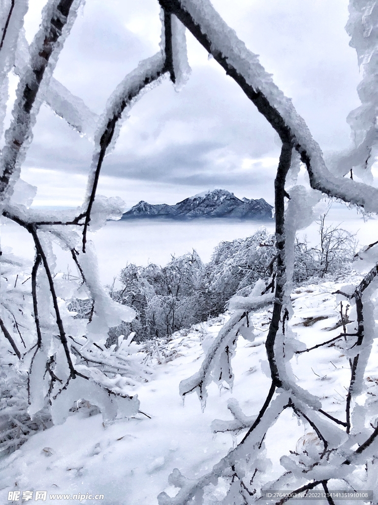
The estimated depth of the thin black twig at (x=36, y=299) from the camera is 0.659 m.
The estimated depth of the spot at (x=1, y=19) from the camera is 0.455 m.
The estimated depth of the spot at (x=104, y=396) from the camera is 0.717 m.
